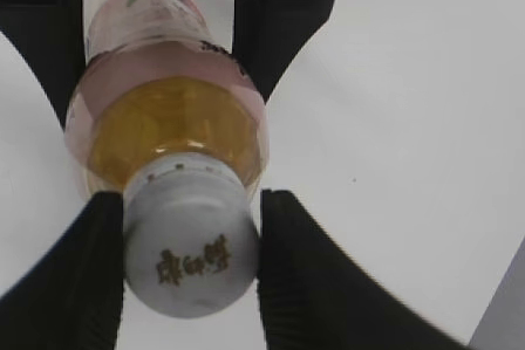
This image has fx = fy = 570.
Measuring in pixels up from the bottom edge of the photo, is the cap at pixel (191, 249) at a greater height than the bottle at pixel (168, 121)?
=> No.
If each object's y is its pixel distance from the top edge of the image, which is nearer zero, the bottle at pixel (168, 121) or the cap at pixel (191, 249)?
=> The bottle.
